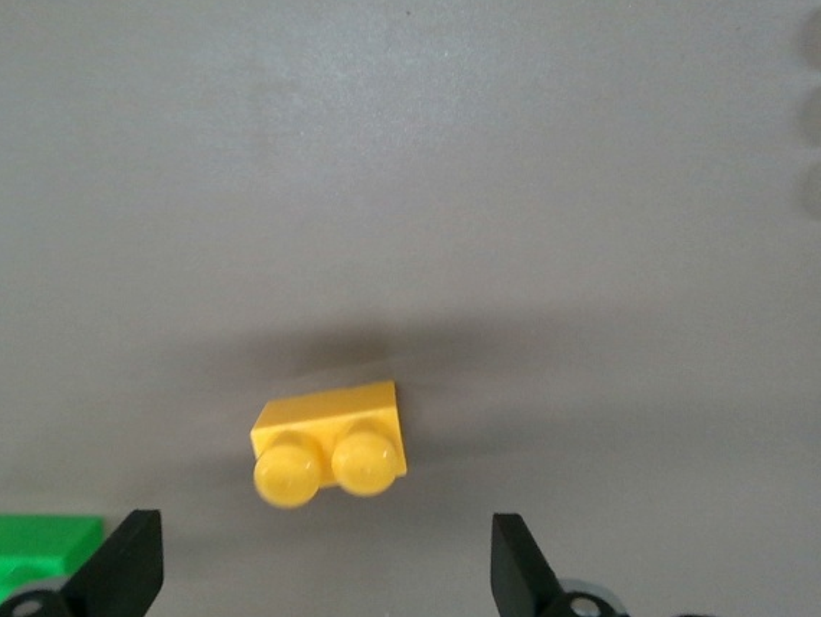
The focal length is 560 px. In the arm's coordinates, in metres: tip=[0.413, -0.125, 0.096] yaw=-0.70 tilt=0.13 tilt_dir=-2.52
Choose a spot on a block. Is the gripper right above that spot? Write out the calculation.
Block: pixel (333, 437)
Going straight down, the gripper lands at: (342, 442)
Gap right in the image ≈ -0.004 m
Gap up in the image ≈ -0.001 m
Image right, in the arm's axes = (cos(yaw), sin(yaw)) = (cos(-0.70), sin(-0.70)) = (0.765, -0.644)
Image up, in the arm's axes = (-sin(yaw), cos(yaw)) = (0.644, 0.765)
Move = gap right * image right + gap up * image up = -0.004 * (0.765, -0.644) + (-0.001) * (0.644, 0.765) = (-0.004, 0.002) m
Goal = tip + move = (0.413, -0.125) + (-0.004, 0.002) = (0.409, -0.123) m
Distance to move = sqrt((-0.004)^2 + 0.002^2) = 0.004 m
Lined up (within 0.02 m)? 0.004 < 0.02, so yes
